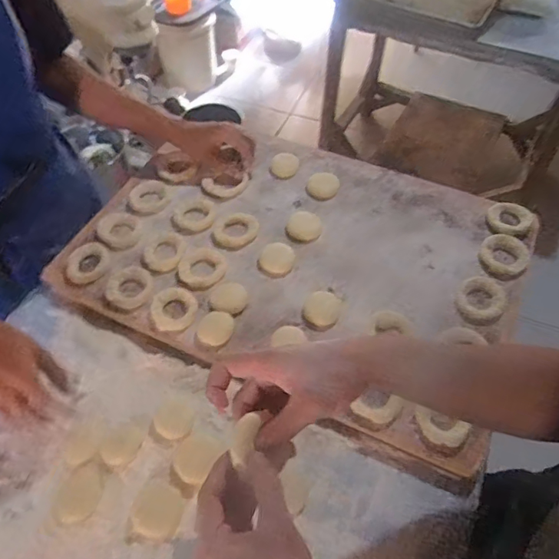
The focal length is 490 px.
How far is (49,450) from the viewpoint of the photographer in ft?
1.863

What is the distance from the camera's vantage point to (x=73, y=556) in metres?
0.504

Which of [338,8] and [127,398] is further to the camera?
[338,8]

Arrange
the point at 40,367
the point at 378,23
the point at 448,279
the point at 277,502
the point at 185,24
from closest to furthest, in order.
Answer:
the point at 277,502
the point at 40,367
the point at 448,279
the point at 378,23
the point at 185,24

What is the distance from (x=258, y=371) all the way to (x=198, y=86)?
255.6cm

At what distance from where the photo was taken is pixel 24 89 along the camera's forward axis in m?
0.688

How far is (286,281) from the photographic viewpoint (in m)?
0.680

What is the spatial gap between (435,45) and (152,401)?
1494 mm

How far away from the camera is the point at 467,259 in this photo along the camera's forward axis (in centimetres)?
69.8

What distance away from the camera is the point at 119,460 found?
1.802 ft

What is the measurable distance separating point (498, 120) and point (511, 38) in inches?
31.85

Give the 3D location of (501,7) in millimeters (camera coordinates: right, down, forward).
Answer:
(662, -813, 1472)

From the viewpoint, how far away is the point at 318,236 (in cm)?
71.8

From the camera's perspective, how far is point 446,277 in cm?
68.5

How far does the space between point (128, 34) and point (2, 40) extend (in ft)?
4.064

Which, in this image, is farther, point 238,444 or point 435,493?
point 435,493

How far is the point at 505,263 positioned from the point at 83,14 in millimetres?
1635

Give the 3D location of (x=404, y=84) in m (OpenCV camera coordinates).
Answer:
(0.605, -0.948, 2.390)

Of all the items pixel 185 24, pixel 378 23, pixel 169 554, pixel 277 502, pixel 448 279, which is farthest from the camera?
pixel 185 24

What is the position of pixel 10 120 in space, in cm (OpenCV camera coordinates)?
(-37.3, -22.0, 68.3)

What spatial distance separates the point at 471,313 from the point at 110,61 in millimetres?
1752

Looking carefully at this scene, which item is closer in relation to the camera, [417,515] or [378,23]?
[417,515]

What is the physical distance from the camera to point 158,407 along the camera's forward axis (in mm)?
595
